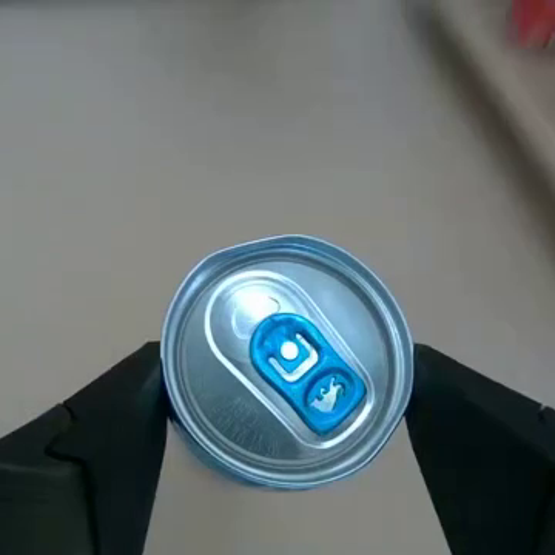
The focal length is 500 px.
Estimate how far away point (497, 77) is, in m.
0.384
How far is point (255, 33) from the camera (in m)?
0.487
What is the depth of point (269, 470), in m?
0.088
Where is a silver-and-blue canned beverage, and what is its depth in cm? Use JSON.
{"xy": [287, 339], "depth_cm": 9.4}
